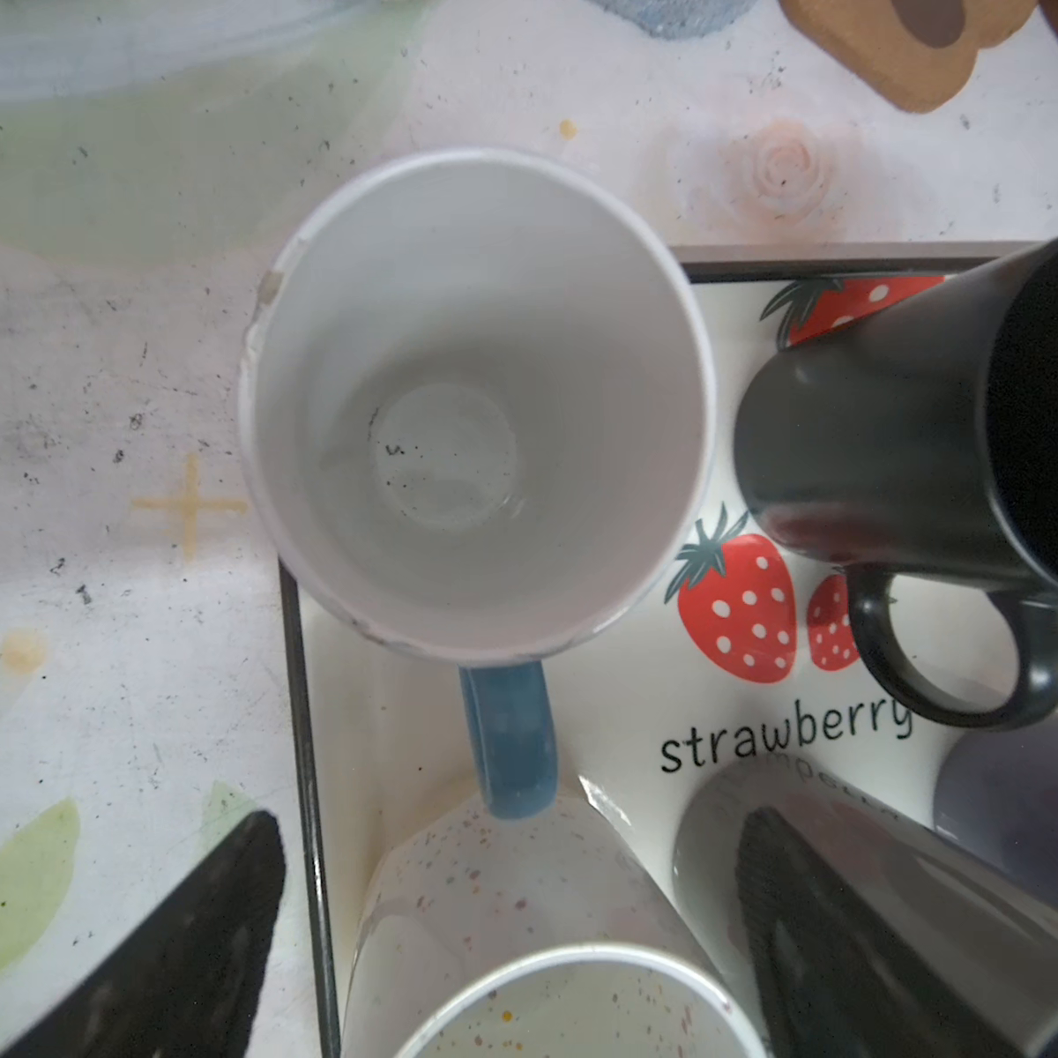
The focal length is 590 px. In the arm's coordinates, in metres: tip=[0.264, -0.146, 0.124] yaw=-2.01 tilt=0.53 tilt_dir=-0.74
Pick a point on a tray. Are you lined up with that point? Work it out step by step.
Tray: pixel (303, 733)
Going straight down, the gripper lands at: (486, 786)
Offset right in the image ≈ -0.047 m
Offset up in the image ≈ -0.012 m (as if seen from straight overhead; perspective puts the point's pixel above the landing spot)
Image right, in the arm's axes = (cos(yaw), sin(yaw)) = (cos(-2.01), sin(-2.01)) = (-0.425, -0.905)
Image up, in the arm's axes = (-sin(yaw), cos(yaw)) = (0.905, -0.425)
Move = offset right × image right + offset up × image up = -0.047 × (-0.425, -0.905) + (-0.012) × (0.905, -0.425) = (0.009, 0.048) m
Goal = tip + move = (0.264, -0.146) + (0.009, 0.048) = (0.273, -0.098) m
Distance to move = √(0.009² + 0.048²) = 0.049 m
Lined up (within 0.02 m)? 0.049 ≥ 0.02, so no
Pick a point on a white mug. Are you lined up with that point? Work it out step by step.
White mug: pixel (515, 915)
Going straight down, the gripper lands at: (486, 786)
Offset right in the image ≈ 0.006 m
Offset up in the image ≈ -0.027 m
Image right, in the arm's axes = (cos(yaw), sin(yaw)) = (cos(-2.01), sin(-2.01)) = (-0.425, -0.905)
Image up, in the arm's axes = (-sin(yaw), cos(yaw)) = (0.905, -0.425)
Move = offset right × image right + offset up × image up = 0.006 × (-0.425, -0.905) + (-0.027) × (0.905, -0.425) = (-0.027, 0.006) m
Goal = tip + move = (0.264, -0.146) + (-0.027, 0.006) = (0.237, -0.140) m
Distance to move = √((-0.027)² + 0.006²) = 0.028 m
Lined up (within 0.02 m)? 0.028 ≥ 0.02, so no
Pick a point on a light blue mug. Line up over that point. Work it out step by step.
Light blue mug: pixel (477, 404)
Going straight down, the gripper lands at: (486, 786)
Offset right in the image ≈ 0.007 m
Offset up in the image ≈ 0.088 m
Image right, in the arm's axes = (cos(yaw), sin(yaw)) = (cos(-2.01), sin(-2.01)) = (-0.425, -0.905)
Image up, in the arm's axes = (-sin(yaw), cos(yaw)) = (0.905, -0.425)
Move = offset right × image right + offset up × image up = 0.007 × (-0.425, -0.905) + 0.088 × (0.905, -0.425) = (0.077, -0.044) m
Goal = tip + move = (0.264, -0.146) + (0.077, -0.044) = (0.341, -0.190) m
Distance to move = √(0.077² + (-0.044)²) = 0.089 m
Lined up before moving (within 0.02 m)? 0.089 ≥ 0.02, so no
